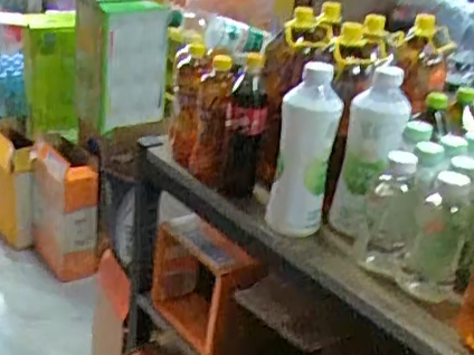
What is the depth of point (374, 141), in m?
1.023
